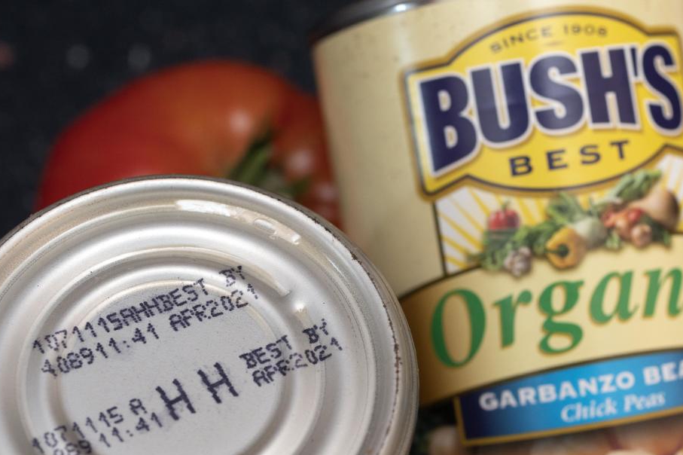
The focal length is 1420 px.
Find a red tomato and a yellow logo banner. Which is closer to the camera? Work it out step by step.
Red tomato: pixel (200, 134), depth: about 33.7 cm
Yellow logo banner: pixel (549, 105), depth: about 26.5 cm
Depths: 26.5 < 33.7
Closer to the camera: yellow logo banner
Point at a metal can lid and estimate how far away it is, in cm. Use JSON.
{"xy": [170, 398], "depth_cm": 23.1}
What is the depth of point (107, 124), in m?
0.335
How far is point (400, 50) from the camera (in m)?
0.268
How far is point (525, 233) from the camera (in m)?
0.266
